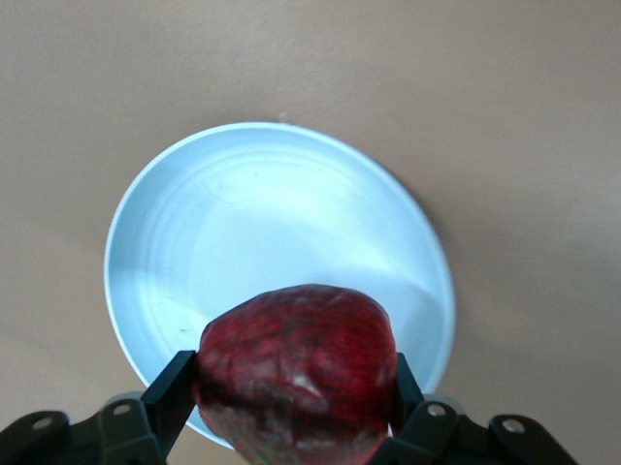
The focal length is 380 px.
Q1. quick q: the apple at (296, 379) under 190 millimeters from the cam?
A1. yes

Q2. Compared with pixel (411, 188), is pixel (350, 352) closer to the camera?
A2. yes

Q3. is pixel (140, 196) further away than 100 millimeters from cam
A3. yes

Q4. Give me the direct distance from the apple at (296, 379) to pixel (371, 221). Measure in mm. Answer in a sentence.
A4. The distance is about 103 millimeters.

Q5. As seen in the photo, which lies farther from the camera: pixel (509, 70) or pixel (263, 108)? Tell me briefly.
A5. Looks like pixel (263, 108).

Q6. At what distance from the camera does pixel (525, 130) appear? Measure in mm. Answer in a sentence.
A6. I'd estimate 181 millimeters.

